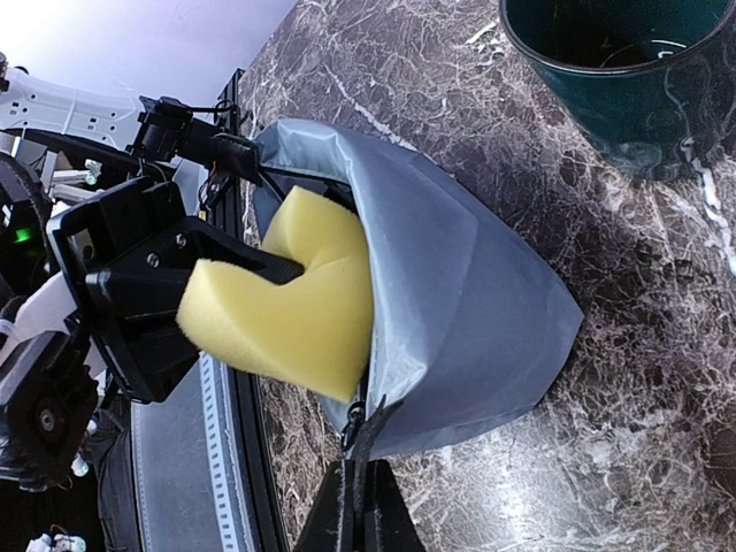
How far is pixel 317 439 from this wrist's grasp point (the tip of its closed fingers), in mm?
181

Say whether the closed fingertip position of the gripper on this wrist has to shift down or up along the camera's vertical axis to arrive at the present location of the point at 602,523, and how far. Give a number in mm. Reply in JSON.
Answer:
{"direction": "down", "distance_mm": 52}

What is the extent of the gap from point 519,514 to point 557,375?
0.068 metres

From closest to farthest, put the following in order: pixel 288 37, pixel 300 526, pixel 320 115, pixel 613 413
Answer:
1. pixel 613 413
2. pixel 300 526
3. pixel 320 115
4. pixel 288 37

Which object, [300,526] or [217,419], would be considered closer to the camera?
[300,526]

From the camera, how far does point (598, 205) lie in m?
0.157

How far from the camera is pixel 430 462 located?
0.634 feet

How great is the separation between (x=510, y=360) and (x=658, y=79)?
95 millimetres

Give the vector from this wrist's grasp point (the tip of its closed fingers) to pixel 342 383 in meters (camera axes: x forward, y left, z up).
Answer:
(0.030, 0.005, 0.018)

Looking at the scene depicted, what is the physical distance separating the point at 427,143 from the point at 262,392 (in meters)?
0.243

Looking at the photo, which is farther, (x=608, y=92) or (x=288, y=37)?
(x=288, y=37)

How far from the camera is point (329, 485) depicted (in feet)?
0.256

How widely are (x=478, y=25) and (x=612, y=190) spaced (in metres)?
0.163

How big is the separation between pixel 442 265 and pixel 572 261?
8.8 cm

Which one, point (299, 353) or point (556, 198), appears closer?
point (299, 353)

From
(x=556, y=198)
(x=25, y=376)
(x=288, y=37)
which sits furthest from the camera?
(x=288, y=37)

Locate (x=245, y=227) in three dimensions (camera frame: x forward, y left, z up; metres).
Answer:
(0.427, 0.125, 0.056)

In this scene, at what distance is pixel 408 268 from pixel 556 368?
3.30 inches

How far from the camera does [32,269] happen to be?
0.568ft

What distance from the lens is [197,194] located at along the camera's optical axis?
0.597m

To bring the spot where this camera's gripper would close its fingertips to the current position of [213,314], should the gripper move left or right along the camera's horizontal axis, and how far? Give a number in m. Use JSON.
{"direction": "left", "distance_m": 0.047}

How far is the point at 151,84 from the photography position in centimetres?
63.3

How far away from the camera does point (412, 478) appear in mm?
198

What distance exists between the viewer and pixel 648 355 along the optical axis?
128 millimetres

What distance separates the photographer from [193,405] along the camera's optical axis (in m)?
0.433

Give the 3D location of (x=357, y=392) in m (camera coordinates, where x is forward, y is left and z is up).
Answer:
(0.123, 0.000, -0.037)

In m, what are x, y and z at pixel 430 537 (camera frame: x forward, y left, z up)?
(0.179, -0.040, -0.141)
